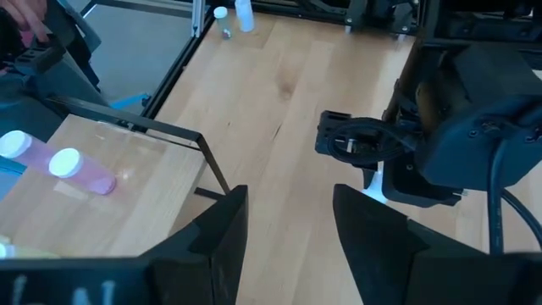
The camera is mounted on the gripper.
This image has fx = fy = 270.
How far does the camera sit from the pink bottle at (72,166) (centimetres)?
about 23.8 centimetres

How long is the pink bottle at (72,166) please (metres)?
about 0.064 metres

